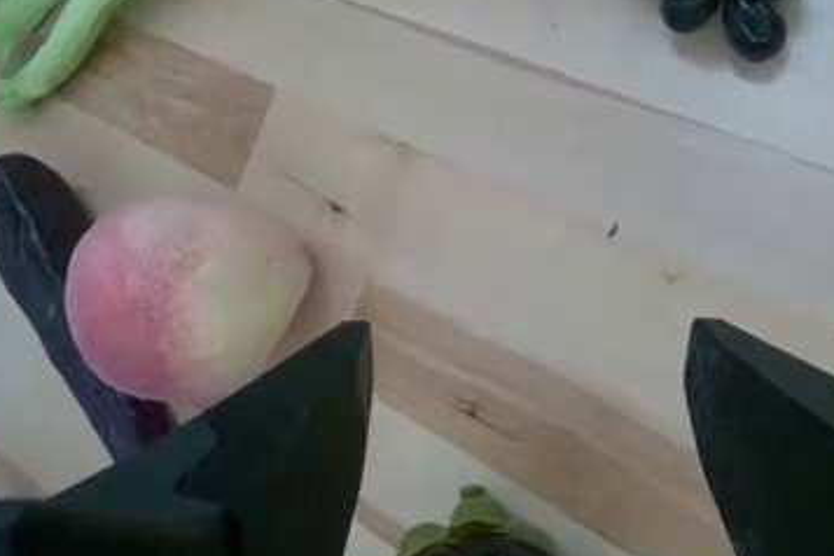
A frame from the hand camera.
When the dark round fruit at (751, 19) is dragged toward the photo's centre, which side of it leads, right or left?
[1] left
[2] right
[1] left
If this photo were rotated 180 degrees, which side would the dark round fruit at (751, 19) be on, right or left?
[1] left
[2] right
[1] left
